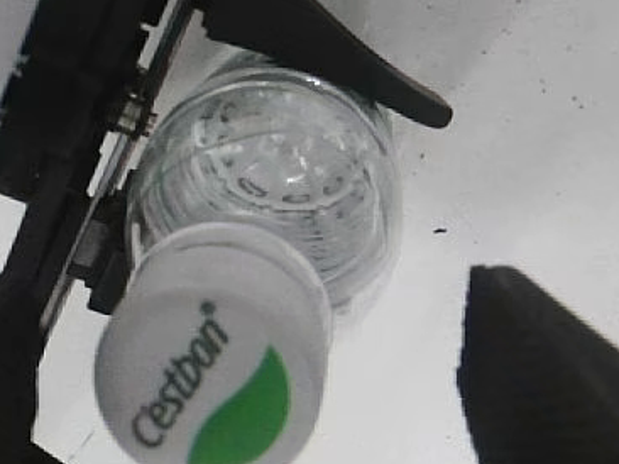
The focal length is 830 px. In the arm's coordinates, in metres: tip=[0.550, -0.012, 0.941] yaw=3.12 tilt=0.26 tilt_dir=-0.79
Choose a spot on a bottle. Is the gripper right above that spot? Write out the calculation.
Bottle: pixel (264, 207)
Going straight down, the gripper lands at: (251, 333)
Error right in the image ≈ -0.005 m
Error up in the image ≈ 0.004 m
Image right, in the arm's axes = (cos(yaw), sin(yaw)) = (cos(3.12), sin(3.12)) = (-1.000, 0.022)
Image up, in the arm's axes = (-sin(yaw), cos(yaw)) = (-0.022, -1.000)
Move = error right · image right + error up · image up = -0.005 · (-1.000, 0.022) + 0.004 · (-0.022, -1.000) = (0.005, -0.004) m
Goal = tip + move = (0.550, -0.012) + (0.005, -0.004) = (0.555, -0.016) m
Length of the move = √(0.005² + (-0.004)²) = 0.006 m
Lined up (within 0.02 m)? 0.006 < 0.02, so yes
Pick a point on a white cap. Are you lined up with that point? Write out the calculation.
White cap: pixel (215, 342)
Going straight down, the gripper lands at: (251, 333)
Error right in the image ≈ -0.002 m
Error up in the image ≈ 0.006 m
Image right, in the arm's axes = (cos(yaw), sin(yaw)) = (cos(3.12), sin(3.12)) = (-1.000, 0.022)
Image up, in the arm's axes = (-sin(yaw), cos(yaw)) = (-0.022, -1.000)
Move = error right · image right + error up · image up = -0.002 · (-1.000, 0.022) + 0.006 · (-0.022, -1.000) = (0.002, -0.006) m
Goal = tip + move = (0.550, -0.012) + (0.002, -0.006) = (0.552, -0.018) m
Length of the move = √(0.002² + (-0.006)²) = 0.006 m
Lined up (within 0.02 m)? 0.006 < 0.02, so yes
